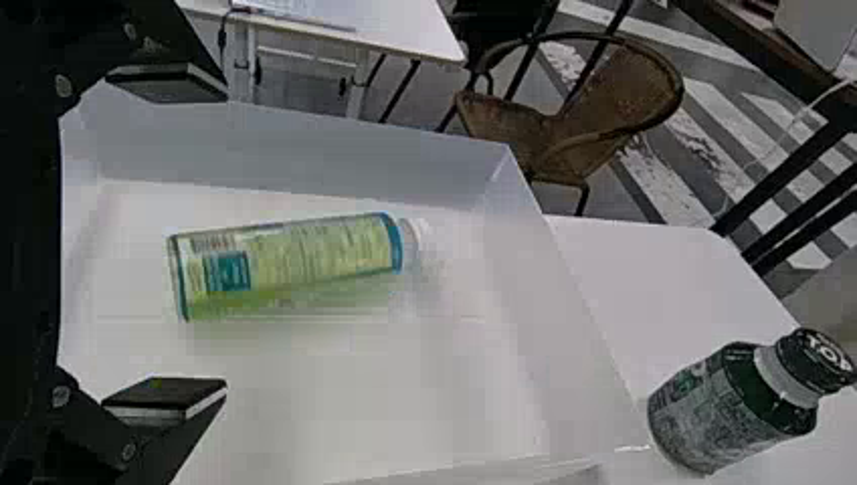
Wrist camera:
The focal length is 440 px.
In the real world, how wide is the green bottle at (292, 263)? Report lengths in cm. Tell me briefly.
Roughly 5.4 cm.

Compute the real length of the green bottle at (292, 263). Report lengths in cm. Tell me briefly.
It comes to about 16.4 cm.

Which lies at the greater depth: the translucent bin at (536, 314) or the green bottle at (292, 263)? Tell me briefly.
I'd go with the translucent bin.

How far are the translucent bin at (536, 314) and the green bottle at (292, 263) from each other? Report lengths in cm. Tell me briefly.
About 18.3 cm apart.

